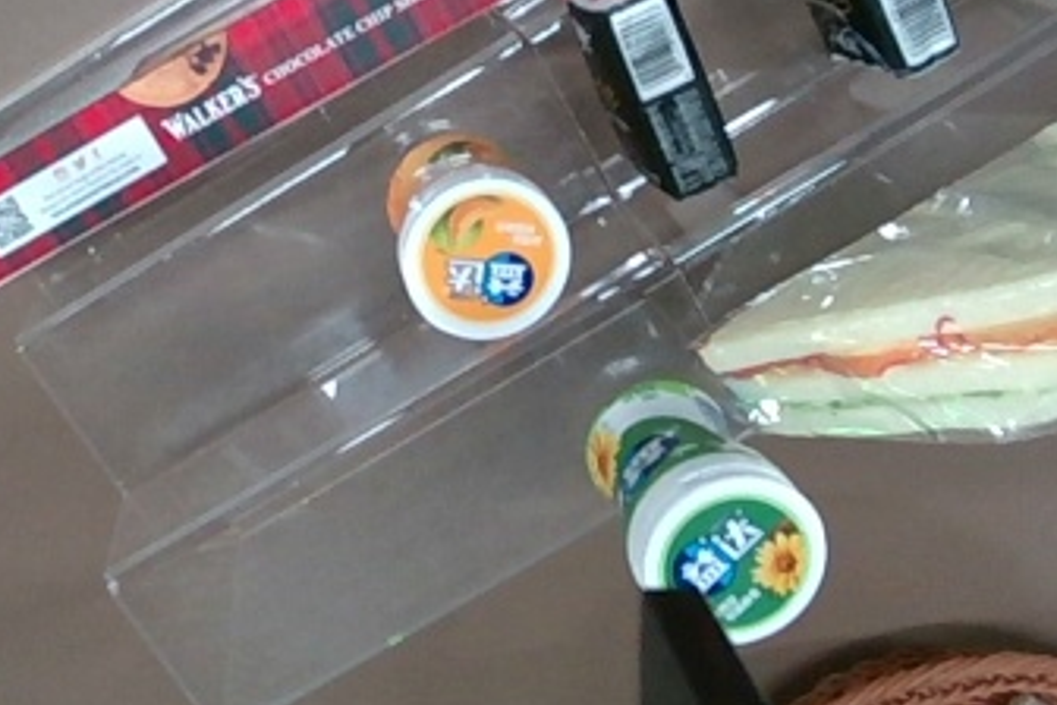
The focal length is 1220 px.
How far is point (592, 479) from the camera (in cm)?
42.8
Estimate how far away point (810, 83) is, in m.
0.525
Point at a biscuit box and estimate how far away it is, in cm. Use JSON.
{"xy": [215, 102], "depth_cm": 43.4}
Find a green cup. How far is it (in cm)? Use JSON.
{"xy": [728, 542], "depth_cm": 34.9}
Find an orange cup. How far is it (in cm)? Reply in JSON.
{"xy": [479, 250], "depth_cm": 38.9}
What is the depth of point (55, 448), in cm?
57.6
